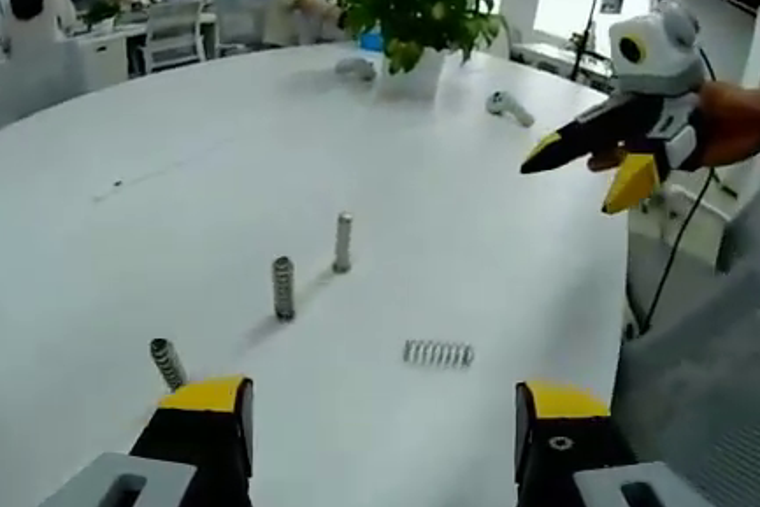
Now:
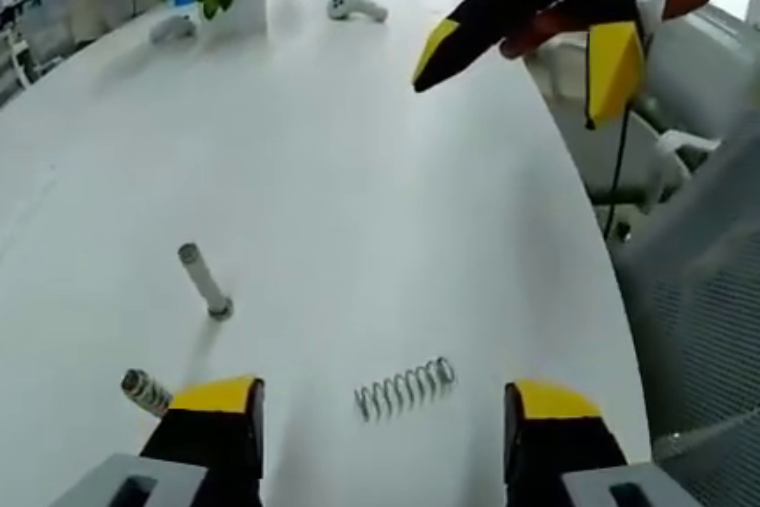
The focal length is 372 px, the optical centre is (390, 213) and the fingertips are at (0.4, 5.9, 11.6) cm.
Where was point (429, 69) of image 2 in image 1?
[532, 161]
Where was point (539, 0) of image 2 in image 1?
[623, 134]
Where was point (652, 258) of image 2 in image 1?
[650, 356]
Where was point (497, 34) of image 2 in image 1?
[586, 150]
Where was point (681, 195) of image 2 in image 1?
[687, 311]
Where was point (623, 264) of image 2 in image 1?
[628, 356]
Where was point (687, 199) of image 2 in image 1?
[687, 312]
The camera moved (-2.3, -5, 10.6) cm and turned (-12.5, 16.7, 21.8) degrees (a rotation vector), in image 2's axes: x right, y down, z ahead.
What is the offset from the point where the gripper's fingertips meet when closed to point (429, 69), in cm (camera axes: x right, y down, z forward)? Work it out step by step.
Match in image 1: (532, 161)
Lens distortion: too large to triangulate
Depth by eye ≈ 20.0 cm
Right of the camera ≈ 2.2 cm
Down from the camera ≈ -8.3 cm
From the fingertips = (right, down, depth) - fingertips = (2.2, -8.3, 20.0) - (0.4, 5.9, 11.6) = (1.8, -14.2, 8.4) cm
Between the fingers? no
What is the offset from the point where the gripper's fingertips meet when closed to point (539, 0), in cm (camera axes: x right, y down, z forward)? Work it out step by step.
Match in image 1: (623, 134)
Lens distortion: too large to triangulate
Depth by eye ≈ 19.1 cm
Right of the camera ≈ 9.3 cm
Down from the camera ≈ -13.3 cm
From the fingertips = (right, down, depth) - fingertips = (9.3, -13.3, 19.1) - (0.4, 5.9, 11.6) = (8.9, -19.2, 7.5) cm
Between the fingers? no
